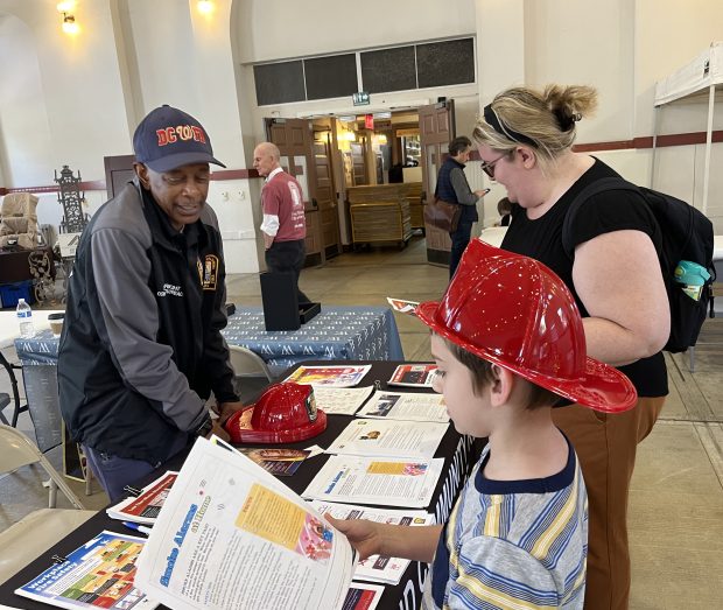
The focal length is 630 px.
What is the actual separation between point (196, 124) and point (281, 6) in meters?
8.34

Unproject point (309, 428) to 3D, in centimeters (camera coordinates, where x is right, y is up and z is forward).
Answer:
(-14, -34, 172)

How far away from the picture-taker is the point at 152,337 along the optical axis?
161cm

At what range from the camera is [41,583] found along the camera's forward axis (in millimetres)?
1172

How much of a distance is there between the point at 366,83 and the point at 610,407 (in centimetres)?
883

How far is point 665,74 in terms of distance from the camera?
24.7ft

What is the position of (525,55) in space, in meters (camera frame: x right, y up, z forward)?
(2.07, 3.16, 7.96)

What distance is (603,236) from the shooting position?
129cm

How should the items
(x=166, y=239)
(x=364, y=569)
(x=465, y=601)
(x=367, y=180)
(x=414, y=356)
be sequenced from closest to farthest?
(x=465, y=601)
(x=364, y=569)
(x=166, y=239)
(x=414, y=356)
(x=367, y=180)

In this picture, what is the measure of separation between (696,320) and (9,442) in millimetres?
2059

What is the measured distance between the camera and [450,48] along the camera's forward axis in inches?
339

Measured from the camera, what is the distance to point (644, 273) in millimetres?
1272

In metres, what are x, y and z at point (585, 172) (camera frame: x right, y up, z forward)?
(0.52, 0.31, 1.46)

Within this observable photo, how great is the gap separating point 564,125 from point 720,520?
200 cm

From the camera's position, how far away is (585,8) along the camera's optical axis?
7.77 metres

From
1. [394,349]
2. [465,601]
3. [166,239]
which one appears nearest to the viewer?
[465,601]

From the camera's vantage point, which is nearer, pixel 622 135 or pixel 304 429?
pixel 304 429

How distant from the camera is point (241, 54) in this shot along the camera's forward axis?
9359 millimetres

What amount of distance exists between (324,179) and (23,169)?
544cm

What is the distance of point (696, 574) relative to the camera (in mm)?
2287

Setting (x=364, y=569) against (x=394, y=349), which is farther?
(x=394, y=349)

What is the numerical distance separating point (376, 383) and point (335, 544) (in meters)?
1.17
